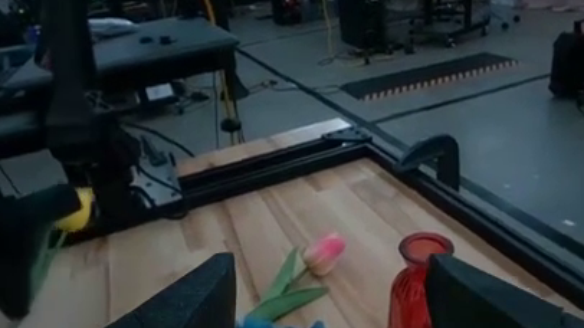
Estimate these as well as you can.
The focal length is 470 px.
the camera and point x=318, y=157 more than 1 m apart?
nope
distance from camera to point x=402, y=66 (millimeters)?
3999 mm
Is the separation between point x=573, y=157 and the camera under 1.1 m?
nope
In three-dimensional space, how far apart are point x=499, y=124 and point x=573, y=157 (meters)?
0.527 m
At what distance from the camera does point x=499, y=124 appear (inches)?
106.5 in
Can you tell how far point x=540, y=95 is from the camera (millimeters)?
3014 mm
